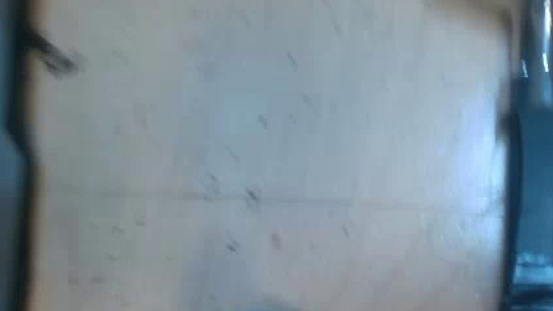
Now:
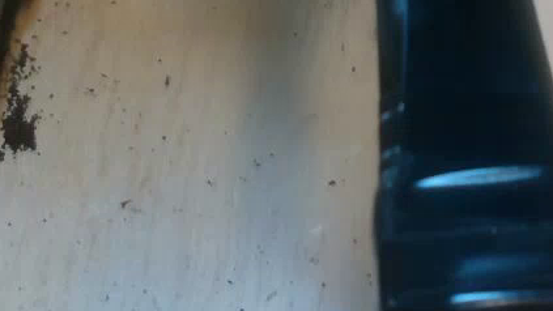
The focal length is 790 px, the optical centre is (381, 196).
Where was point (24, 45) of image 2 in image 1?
out of view
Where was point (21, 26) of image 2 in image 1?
out of view
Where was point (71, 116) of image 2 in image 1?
out of view
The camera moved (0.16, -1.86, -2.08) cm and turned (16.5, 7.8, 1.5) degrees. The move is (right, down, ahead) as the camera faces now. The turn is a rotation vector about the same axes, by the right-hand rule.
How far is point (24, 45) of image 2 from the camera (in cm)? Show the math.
Same point in image 1: out of view, so can't triangulate
Depth ~ 32.1 cm
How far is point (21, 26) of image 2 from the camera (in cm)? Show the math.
Same point in image 1: out of view, so can't triangulate
Depth ~ 32.4 cm
